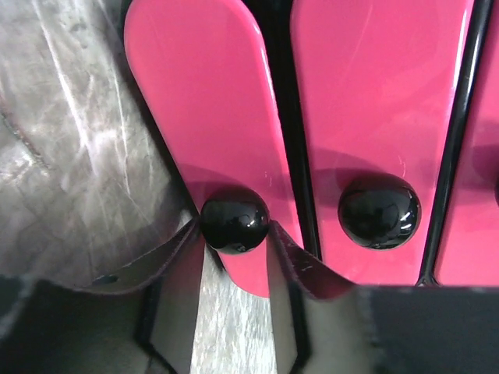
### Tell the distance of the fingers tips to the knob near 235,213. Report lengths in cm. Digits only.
2.7

